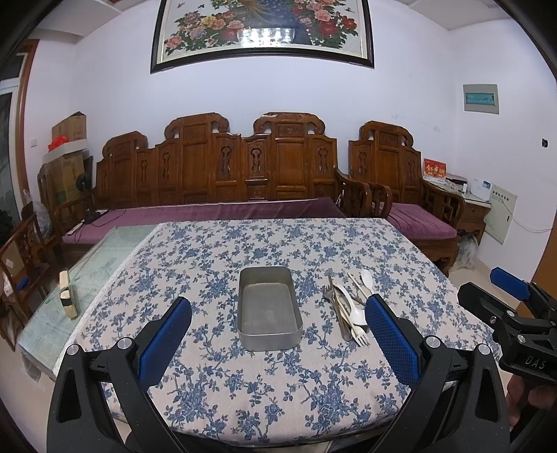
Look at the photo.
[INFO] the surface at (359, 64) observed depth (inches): 47.0
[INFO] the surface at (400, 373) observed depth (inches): 2.6
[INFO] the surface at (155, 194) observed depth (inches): 58.1
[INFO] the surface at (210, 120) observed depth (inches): 53.6
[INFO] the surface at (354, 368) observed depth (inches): 12.8
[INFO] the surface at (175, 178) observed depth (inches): 57.6
